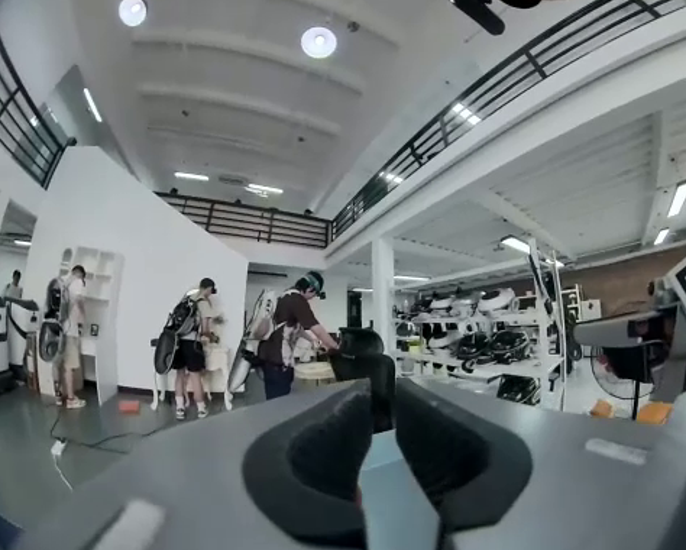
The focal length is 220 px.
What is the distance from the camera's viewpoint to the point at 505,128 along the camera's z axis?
1.243 metres

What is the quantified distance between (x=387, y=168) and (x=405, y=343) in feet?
9.505

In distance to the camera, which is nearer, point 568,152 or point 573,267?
point 568,152

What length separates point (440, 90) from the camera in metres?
3.670

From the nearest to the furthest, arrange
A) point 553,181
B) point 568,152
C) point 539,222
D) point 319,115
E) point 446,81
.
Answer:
point 568,152 < point 553,181 < point 539,222 < point 446,81 < point 319,115

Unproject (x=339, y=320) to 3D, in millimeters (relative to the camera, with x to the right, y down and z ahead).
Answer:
(-122, 1335, 6343)

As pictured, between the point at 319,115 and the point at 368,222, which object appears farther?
the point at 319,115

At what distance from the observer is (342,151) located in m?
5.494

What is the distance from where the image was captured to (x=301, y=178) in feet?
24.691

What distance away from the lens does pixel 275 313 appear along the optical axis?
1.802 meters

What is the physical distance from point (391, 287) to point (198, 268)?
276.1 cm

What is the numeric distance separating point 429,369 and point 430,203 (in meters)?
2.292

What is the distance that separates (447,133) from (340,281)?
16.426ft

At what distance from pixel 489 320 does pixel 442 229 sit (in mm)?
2267

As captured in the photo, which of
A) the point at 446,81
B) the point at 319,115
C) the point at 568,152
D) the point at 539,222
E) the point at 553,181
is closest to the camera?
the point at 568,152

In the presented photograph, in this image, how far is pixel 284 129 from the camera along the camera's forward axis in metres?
5.423

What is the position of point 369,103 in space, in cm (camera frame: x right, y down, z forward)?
(47.5, -399.8, 425.7)

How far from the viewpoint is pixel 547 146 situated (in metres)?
1.028

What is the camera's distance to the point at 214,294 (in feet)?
9.870

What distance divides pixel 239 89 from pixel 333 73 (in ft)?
7.445

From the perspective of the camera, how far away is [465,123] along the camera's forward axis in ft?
6.810

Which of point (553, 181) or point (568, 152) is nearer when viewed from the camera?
point (568, 152)

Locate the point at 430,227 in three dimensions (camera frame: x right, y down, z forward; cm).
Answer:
(142.8, -78.7, 333.6)
